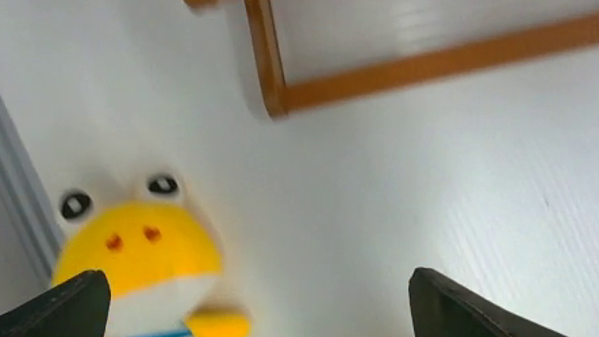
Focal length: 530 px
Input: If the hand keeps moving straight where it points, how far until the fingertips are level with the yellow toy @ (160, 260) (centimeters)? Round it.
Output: About 13 cm.
